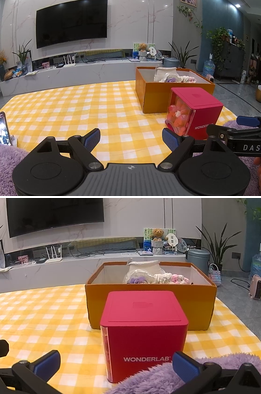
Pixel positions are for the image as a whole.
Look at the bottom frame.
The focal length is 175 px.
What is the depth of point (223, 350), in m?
0.308
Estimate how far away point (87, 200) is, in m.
1.566
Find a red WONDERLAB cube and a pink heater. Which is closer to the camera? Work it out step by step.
Red WONDERLAB cube: pixel (144, 333), depth ≈ 21.9 cm
Pink heater: pixel (257, 289), depth ≈ 131.4 cm
Compare the depths: 21.9 < 131.4
Closer: red WONDERLAB cube
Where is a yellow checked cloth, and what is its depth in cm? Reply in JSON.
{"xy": [26, 316], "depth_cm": 48.6}
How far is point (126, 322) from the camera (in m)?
0.223
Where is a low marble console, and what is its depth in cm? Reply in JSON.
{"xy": [50, 270], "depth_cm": 177.8}
